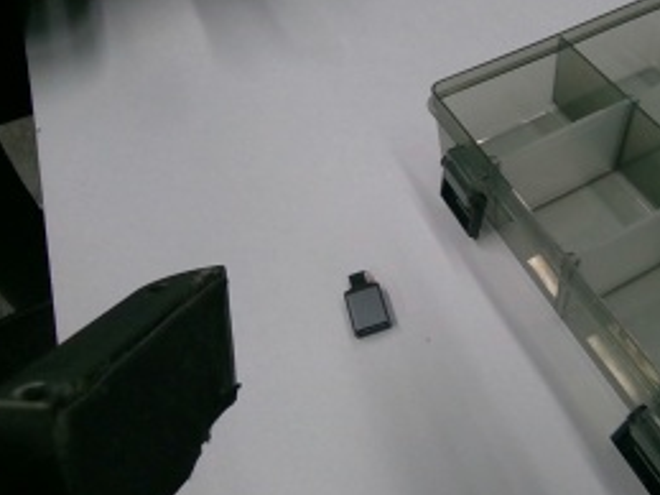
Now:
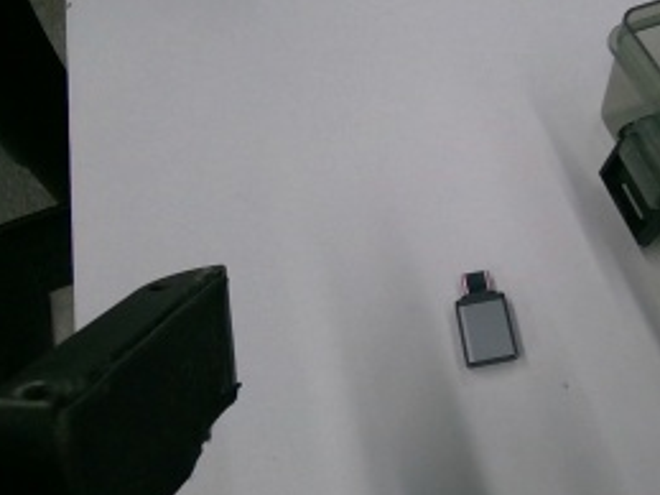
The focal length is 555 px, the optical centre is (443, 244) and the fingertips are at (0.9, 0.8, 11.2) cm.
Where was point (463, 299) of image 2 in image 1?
[349, 290]
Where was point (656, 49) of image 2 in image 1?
[456, 108]
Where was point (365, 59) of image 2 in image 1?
[270, 139]
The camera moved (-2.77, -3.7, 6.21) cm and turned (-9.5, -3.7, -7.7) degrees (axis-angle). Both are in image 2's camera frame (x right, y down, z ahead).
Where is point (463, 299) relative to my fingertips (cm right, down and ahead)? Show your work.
Match in image 1: (349, 290)
Lens distortion: small
With the camera's turn undone = (349, 290) rotated by (9.5, 3.7, 7.7) degrees = (386, 187)
Parallax in y = 187 - 299 = -112 px
Pixels from centre = 187 - 244 = -57 px
Depth = (focal length × move down - pixels from centre × move ahead) / parallax = (555 × (-3.7) - (-57) × 6.21) / (-112) = (-2053.5 - (-353.97)) / (-112) = -1699.53 / (-112) = 15.2 cm
Right of the camera = (x - centre x) × depth / focal length = (463 - 443) × 15.2 / 555 = 0.5 cm
Down from the camera = (y - centre y) × depth / focal length = (299 - 244) × 15.2 / 555 = 1.5 cm
Offset = (right, down, depth) - fingertips = (0.5, 1.5, 15.2) - (0.9, 0.8, 11.2) = (-0.4, 0.7, 4.0) cm
Would the fingertips close on that exact spot? no
